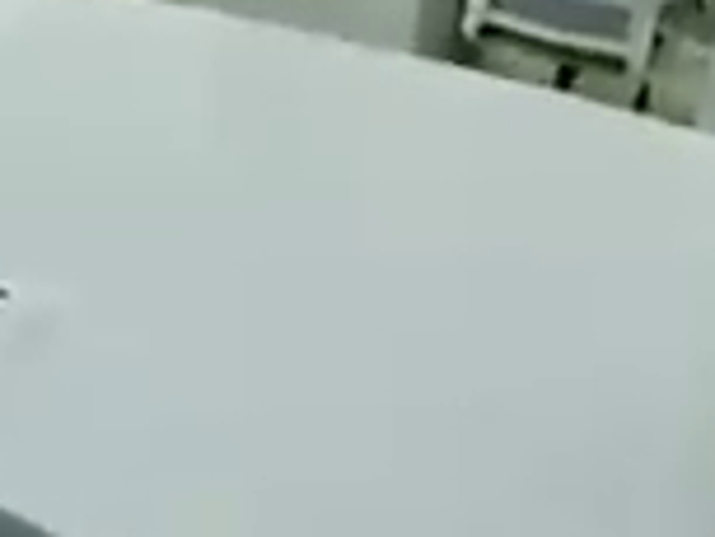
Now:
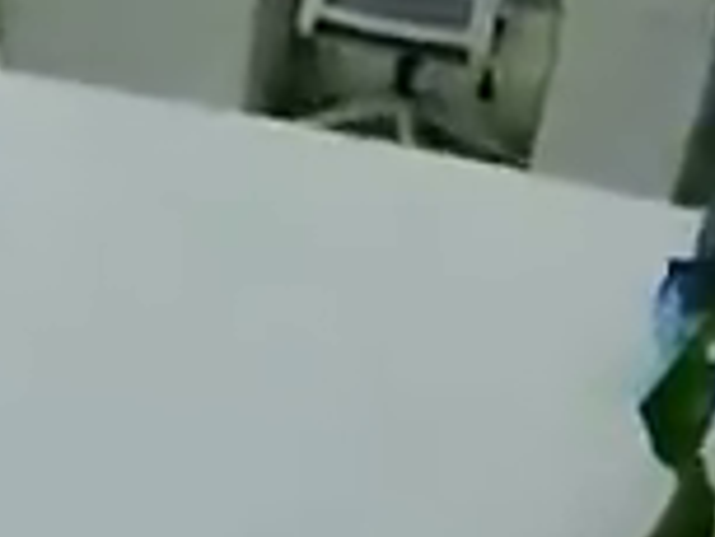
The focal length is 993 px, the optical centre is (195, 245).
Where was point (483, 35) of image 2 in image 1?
[641, 48]
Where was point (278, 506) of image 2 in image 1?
[448, 355]
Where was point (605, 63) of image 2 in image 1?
out of view
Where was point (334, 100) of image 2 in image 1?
hidden
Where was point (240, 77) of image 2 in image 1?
hidden
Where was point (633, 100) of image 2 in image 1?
out of view
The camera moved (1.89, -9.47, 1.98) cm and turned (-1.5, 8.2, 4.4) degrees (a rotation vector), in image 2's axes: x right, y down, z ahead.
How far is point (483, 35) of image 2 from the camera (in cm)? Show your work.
Match in image 1: (641, 48)
Lens distortion: too large to triangulate
Estimated depth ≈ 235.9 cm
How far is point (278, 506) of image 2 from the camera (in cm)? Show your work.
Match in image 1: (448, 355)
Lens distortion: too large to triangulate
Estimated depth ≈ 48.3 cm
